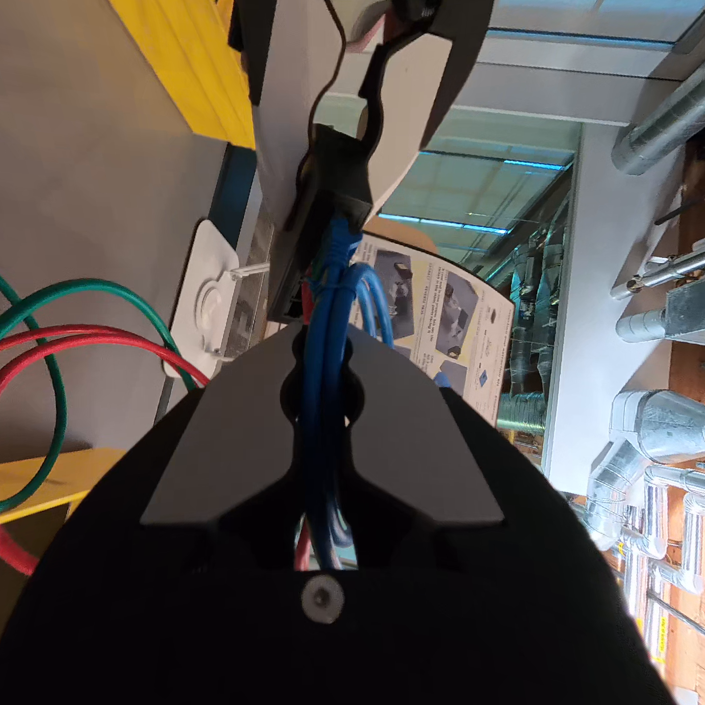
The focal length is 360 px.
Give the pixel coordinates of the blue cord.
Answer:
[324,384]

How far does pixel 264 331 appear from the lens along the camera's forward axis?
44.8cm

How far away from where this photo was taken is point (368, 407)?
0.090 m

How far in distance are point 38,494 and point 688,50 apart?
13.917 ft

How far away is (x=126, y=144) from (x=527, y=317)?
4686 millimetres

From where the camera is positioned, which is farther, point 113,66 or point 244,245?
point 244,245

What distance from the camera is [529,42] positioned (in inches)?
109.60

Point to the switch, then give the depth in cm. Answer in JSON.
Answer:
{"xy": [331, 180], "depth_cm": 14.2}

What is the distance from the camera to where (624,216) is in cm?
294.6

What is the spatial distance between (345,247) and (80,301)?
29.4 cm

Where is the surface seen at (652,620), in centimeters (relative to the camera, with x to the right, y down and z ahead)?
(186.2, 167.8, 243.3)

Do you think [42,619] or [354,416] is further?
[354,416]

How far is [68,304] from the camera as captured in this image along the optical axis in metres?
0.292

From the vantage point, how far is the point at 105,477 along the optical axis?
0.069 metres

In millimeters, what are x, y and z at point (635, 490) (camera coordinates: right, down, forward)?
(1909, 931, 2618)

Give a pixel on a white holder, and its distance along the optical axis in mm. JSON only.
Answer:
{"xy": [205, 305], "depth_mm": 516}

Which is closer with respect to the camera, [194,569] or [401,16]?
[194,569]

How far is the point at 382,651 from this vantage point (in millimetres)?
46

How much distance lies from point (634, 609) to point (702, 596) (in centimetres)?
63.7

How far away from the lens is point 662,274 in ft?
7.959
